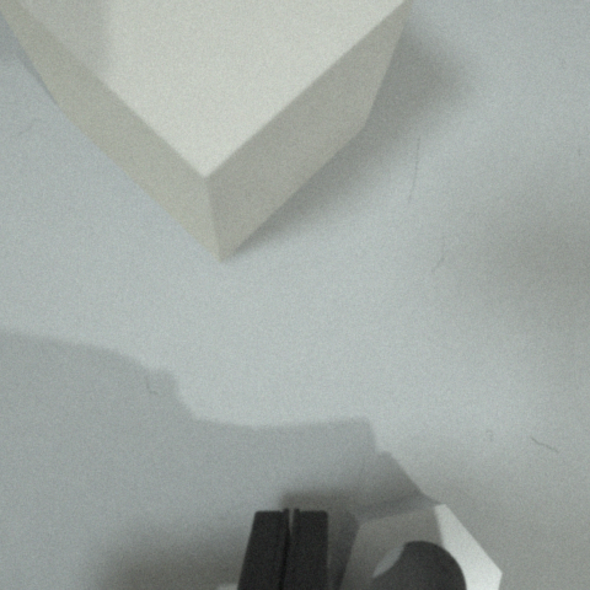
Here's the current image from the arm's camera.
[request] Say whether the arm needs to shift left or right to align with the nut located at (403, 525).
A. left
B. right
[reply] B. right
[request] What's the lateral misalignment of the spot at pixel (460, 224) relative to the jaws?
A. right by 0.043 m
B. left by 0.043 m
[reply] A. right by 0.043 m
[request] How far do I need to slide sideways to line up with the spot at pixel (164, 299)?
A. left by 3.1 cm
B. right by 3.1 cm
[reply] A. left by 3.1 cm
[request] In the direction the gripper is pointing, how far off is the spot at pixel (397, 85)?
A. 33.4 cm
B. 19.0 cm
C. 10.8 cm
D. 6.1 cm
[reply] D. 6.1 cm
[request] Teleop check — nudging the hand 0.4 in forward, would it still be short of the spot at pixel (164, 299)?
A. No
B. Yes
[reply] B. Yes
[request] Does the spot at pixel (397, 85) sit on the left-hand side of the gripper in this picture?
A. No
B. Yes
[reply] A. No
